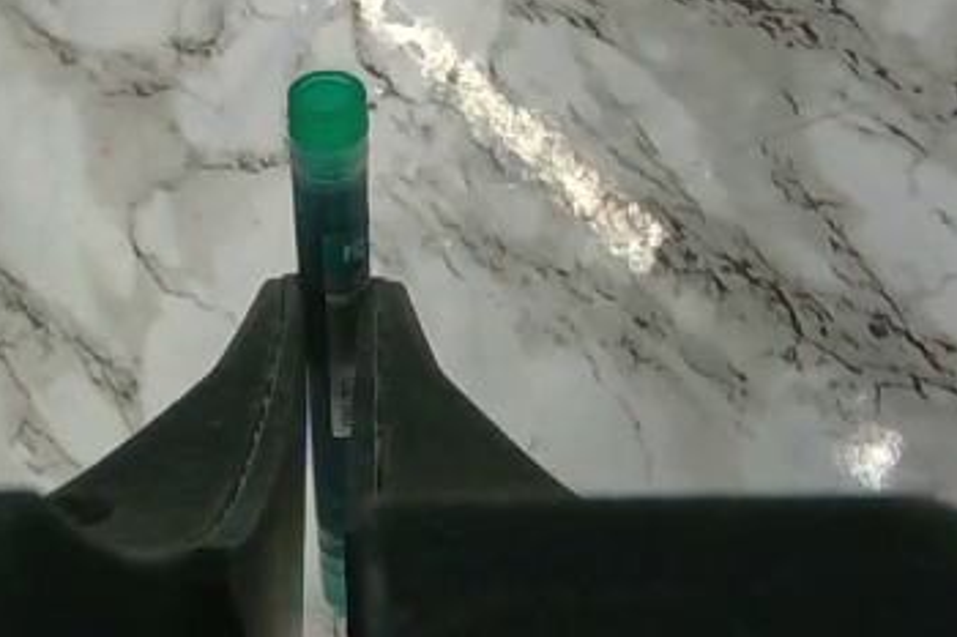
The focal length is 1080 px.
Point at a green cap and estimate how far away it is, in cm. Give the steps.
Position in the image: (326, 102)
Opposite edges: (328, 72), (328, 170)
Apparent span = 170 − 72 = 98 px
Actual span ≈ 1.1 cm
Depth = focal length × actual span / apparent span = 1080 × 1.1 / 98 = 12.1 cm
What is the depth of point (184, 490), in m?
0.079
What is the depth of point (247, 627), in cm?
6.0
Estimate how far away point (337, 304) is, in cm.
13.5
